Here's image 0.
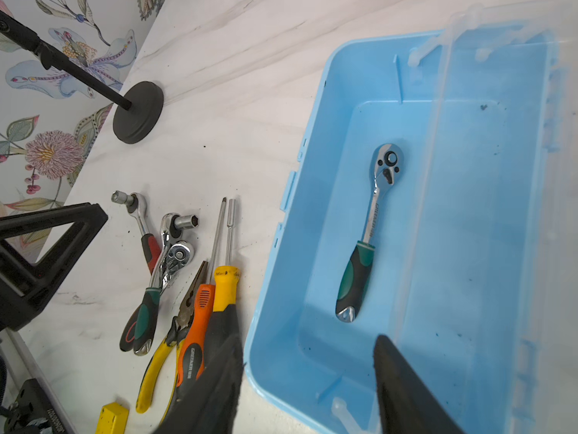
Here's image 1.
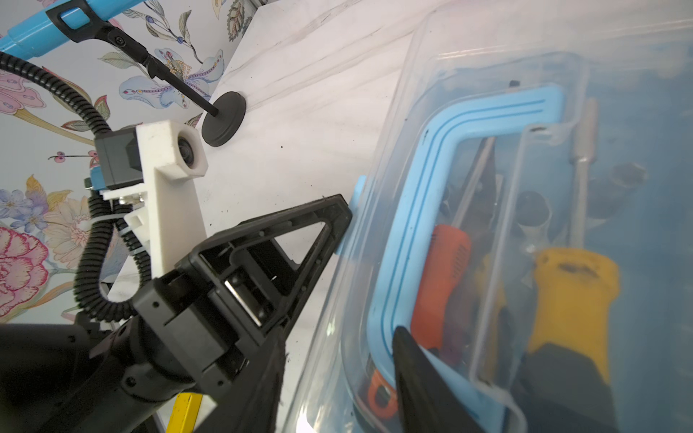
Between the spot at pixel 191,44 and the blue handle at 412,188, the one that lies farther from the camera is the spot at pixel 191,44.
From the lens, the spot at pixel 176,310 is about 11 centimeters away.
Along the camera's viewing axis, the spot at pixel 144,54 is 36 centimeters out.
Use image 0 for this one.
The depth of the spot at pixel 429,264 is 21 centimeters.
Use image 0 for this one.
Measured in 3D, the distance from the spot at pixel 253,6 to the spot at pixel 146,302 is 44 centimeters.
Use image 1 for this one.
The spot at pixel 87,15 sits 31 centimeters from the camera.
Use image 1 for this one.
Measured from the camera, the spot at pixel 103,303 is 13 centimeters away.
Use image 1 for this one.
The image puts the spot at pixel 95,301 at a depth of 13 centimeters.
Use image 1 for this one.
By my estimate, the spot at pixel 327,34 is 41 centimeters from the camera.
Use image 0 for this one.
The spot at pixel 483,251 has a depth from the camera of 19 centimeters.
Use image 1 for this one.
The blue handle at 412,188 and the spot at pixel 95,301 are 18 centimeters apart.
